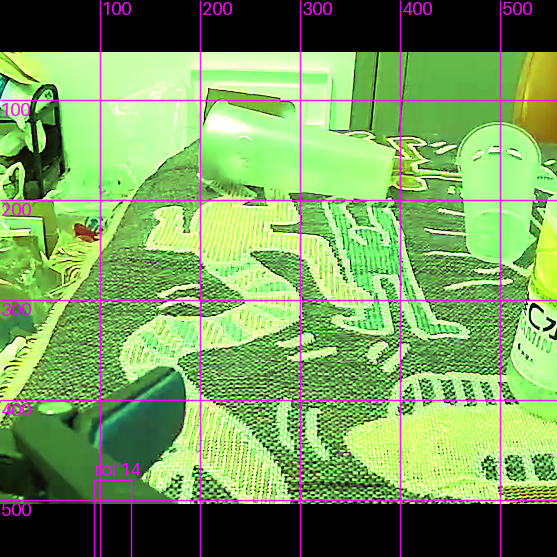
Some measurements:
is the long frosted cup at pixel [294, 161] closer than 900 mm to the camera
yep

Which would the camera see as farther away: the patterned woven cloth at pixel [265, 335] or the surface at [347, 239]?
the surface at [347, 239]

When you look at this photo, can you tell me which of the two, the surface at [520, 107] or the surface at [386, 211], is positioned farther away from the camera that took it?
the surface at [520, 107]

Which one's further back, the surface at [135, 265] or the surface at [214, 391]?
the surface at [135, 265]

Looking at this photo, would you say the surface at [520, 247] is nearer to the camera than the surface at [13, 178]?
yep

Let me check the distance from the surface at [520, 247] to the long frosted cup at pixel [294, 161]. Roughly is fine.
227 mm

